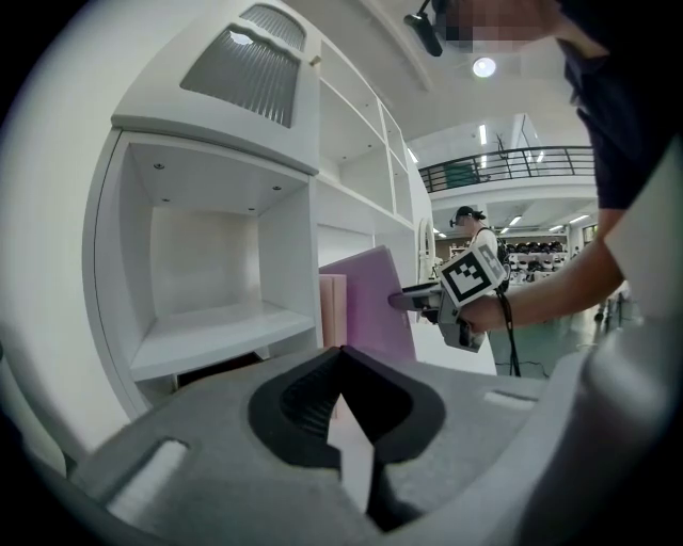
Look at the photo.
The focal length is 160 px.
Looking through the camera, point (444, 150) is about 348.2 centimeters away.
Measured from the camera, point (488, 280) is 16.4 centimeters away.
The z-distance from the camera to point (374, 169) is 59.1 centimeters.
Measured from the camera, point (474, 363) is 39.3 centimeters away.
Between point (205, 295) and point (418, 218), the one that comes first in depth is point (205, 295).
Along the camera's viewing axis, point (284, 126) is 19.3 centimeters out.
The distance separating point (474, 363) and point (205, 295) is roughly 80.2 centimeters.
